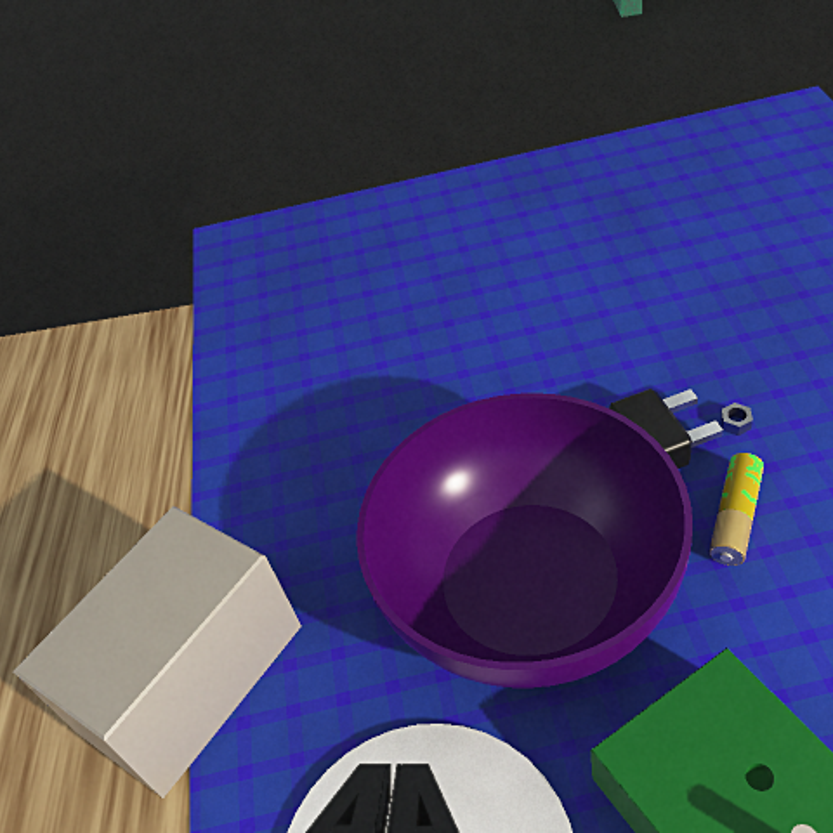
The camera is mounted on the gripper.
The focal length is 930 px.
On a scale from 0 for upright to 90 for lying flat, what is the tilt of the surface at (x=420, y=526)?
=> Around 44 degrees.
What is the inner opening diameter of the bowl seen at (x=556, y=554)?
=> Around 4.8 inches.
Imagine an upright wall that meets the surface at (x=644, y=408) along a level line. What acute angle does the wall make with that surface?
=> Around 90 degrees.
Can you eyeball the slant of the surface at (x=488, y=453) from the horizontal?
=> Around 58 degrees.
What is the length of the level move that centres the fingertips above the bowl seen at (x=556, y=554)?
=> Around 6.1 inches.
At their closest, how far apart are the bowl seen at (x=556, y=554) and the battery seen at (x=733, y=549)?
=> Around 0.8 inches.
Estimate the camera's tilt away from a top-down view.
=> Around 43 degrees.
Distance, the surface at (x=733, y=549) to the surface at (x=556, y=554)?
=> Around 2.8 inches.
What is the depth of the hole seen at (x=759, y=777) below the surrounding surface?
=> Around 0.2 inches.
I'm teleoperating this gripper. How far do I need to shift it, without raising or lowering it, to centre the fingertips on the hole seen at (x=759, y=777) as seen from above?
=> Around 4.1 inches.
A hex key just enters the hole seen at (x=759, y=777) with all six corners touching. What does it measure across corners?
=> Around 0.4 inches.
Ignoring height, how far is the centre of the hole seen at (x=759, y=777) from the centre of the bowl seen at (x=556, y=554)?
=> Around 4.7 inches.
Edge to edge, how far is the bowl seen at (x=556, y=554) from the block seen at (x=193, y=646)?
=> Around 1.3 inches.
